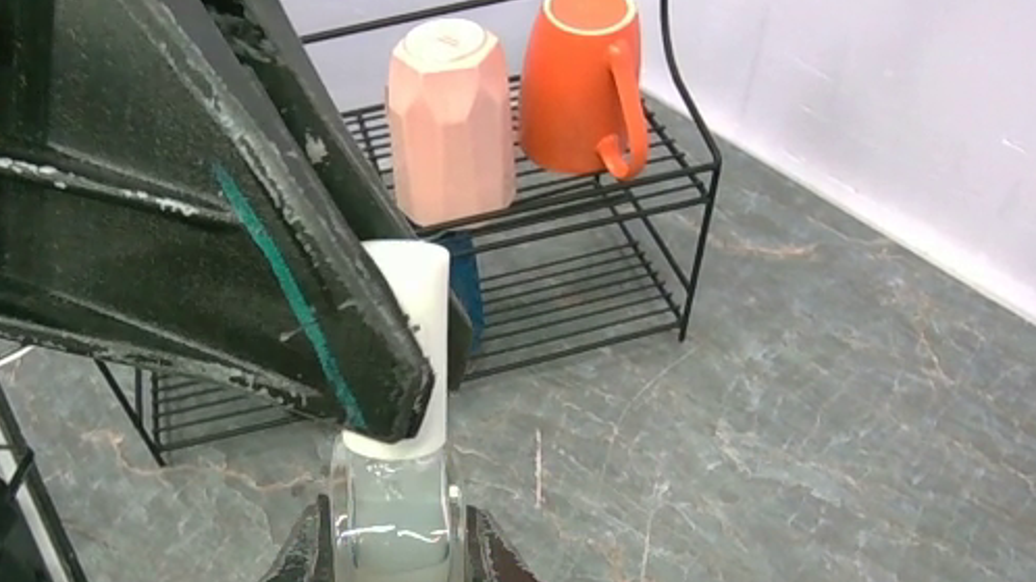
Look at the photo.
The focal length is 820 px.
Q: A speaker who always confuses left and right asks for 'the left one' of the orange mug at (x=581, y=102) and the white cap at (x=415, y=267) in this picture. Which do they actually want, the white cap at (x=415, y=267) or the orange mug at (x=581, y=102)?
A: The orange mug
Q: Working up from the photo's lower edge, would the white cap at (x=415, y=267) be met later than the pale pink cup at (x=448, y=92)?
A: No
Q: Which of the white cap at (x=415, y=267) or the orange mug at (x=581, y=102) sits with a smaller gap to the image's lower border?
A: The white cap
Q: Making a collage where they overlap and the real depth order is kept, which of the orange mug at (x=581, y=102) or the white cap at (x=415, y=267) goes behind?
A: The orange mug
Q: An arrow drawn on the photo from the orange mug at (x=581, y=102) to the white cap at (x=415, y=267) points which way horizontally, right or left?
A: Left
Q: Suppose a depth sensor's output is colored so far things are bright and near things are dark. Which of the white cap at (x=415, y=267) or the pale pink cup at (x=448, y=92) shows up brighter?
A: The pale pink cup
